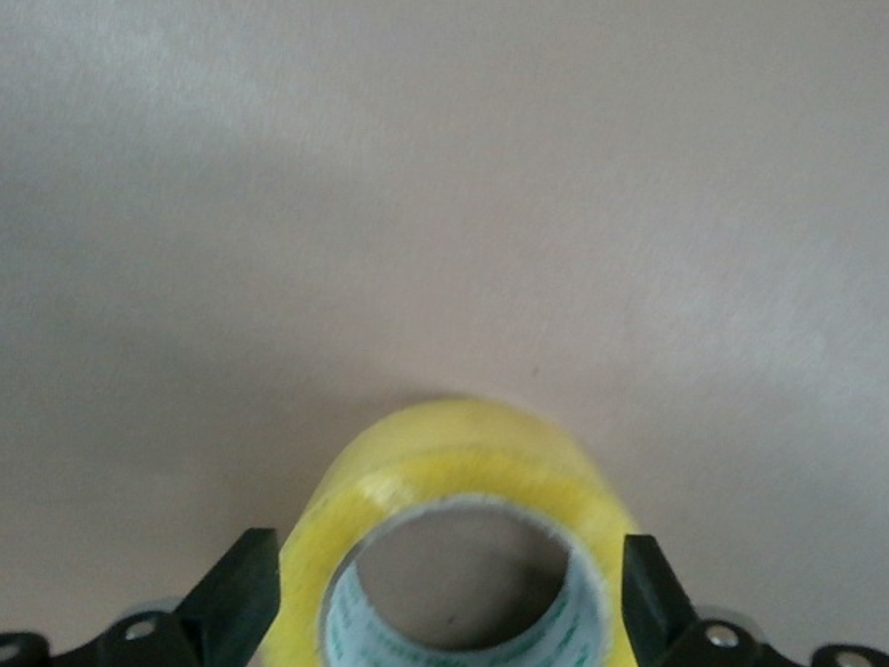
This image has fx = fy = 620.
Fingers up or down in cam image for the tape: Up.
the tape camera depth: 16 centimetres.
